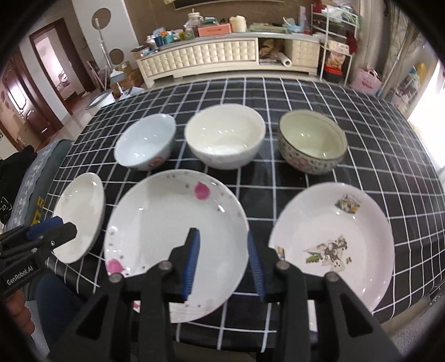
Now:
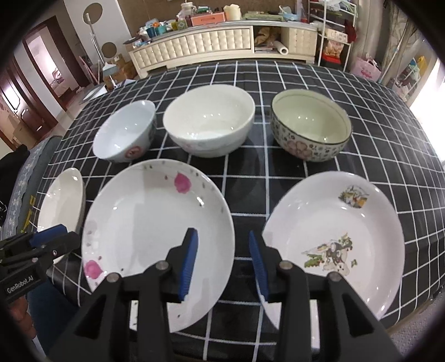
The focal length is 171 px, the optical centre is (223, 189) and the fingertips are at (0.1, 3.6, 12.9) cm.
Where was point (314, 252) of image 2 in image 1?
[314, 250]
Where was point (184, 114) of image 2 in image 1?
[203, 129]
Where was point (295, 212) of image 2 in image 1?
[298, 217]
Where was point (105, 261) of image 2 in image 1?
[127, 260]
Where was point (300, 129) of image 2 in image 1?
[303, 145]
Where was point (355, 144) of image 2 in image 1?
[352, 158]
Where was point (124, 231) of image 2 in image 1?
[147, 233]
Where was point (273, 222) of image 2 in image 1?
[279, 225]
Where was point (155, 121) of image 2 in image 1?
[175, 134]
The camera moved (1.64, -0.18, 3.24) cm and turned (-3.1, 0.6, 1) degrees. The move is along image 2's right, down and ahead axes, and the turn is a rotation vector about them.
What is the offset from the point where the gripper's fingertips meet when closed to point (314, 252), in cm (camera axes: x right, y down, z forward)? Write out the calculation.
In image 1: (314, 250)
Lens distortion: significant, but it mostly cancels in the depth
With the camera's turn undone = (314, 250) rotated by (3.1, -0.6, -1) degrees = (311, 238)
Shift in y = 238 − 252 = -14 px
Pixels from centre = 238 − 189 = 49 px
Depth = (focal length × move down − pixels from centre × move ahead) ÷ shift = (171 × (-0.18) − 49 × 3.24) ÷ (-14) = (-30.78 − 158.76) ÷ (-14) = -189.54 ÷ (-14) = 13.5 cm
Right of the camera ≈ 8.5 cm
Down from the camera ≈ 5.9 cm
Offset = (right, down, depth) − fingertips = (8.5, 5.9, 13.5) − (0.1, 3.6, 12.9) = (8.4, 2.3, 0.6) cm
Would closing now pinch that exact spot? no
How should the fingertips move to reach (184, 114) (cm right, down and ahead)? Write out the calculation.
In image 1: (203, 129)
Lens distortion: too large to triangulate
Depth by eye ≈ 21.2 cm
Right of the camera ≈ -5.3 cm
Down from the camera ≈ -10.2 cm
Offset = (right, down, depth) − fingertips = (-5.3, -10.2, 21.2) − (0.1, 3.6, 12.9) = (-5.4, -13.8, 8.3) cm
Would closing now pinch that exact spot? no
